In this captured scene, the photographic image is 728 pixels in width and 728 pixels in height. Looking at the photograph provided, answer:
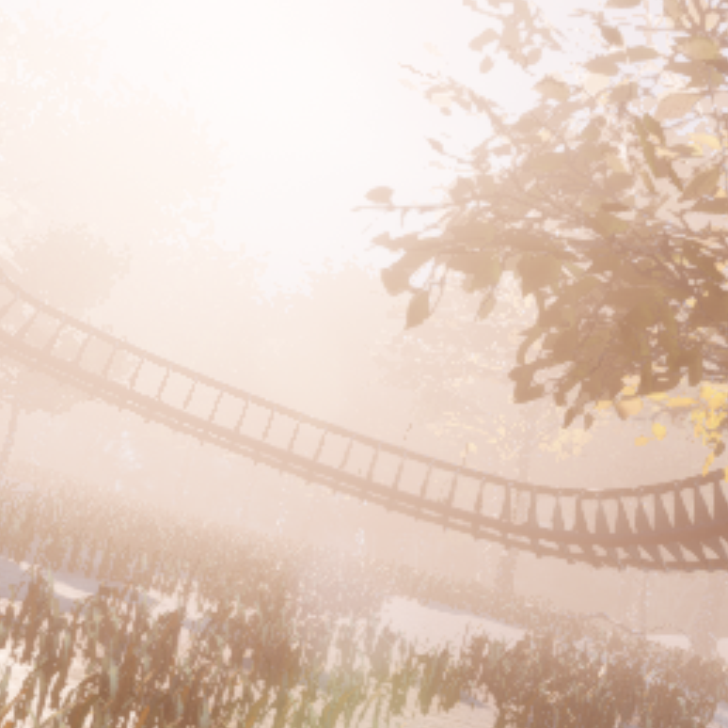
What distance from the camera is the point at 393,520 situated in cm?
7092

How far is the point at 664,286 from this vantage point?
469 inches

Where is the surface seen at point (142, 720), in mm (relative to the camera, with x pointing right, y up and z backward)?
(-2488, -4015, -9548)

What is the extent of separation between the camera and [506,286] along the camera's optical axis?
48.0 metres

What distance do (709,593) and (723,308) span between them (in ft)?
171

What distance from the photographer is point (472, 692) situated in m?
21.3

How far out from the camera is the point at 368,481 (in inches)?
1130

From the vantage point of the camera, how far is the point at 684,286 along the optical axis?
10.6m

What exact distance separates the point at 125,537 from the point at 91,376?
677cm

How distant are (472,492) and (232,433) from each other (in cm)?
4757

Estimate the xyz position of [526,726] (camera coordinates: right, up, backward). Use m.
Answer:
(3.48, -7.91, -18.84)

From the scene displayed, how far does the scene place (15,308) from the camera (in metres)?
37.9

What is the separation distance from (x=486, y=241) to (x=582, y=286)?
5.06 ft

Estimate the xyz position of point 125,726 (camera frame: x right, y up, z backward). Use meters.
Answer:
(-2.99, -4.56, -10.66)

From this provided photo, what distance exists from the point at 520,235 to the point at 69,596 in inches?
501

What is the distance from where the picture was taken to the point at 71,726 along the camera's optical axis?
394 inches

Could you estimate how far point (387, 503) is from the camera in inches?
1176
